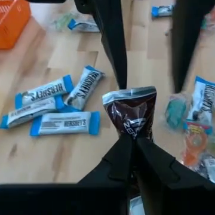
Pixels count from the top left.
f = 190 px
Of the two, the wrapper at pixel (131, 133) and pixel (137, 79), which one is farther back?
It would be pixel (137, 79).
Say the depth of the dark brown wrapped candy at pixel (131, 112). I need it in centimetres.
It's about 10.6 centimetres away.
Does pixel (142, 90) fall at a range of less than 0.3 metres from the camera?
yep
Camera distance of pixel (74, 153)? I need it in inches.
I'd say 9.8 inches.
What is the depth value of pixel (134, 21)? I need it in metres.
The camera is 0.387 metres from pixel (134, 21).
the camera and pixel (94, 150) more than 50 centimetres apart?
nope
